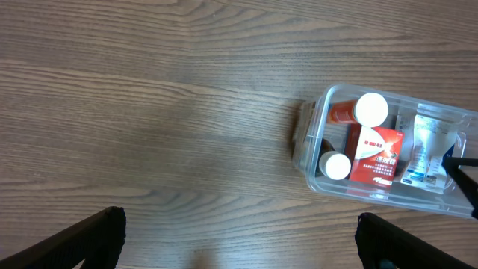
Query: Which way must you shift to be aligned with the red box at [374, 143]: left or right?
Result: right
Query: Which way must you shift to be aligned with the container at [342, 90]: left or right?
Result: right
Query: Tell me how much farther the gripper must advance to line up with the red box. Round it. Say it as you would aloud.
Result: twenty-four centimetres
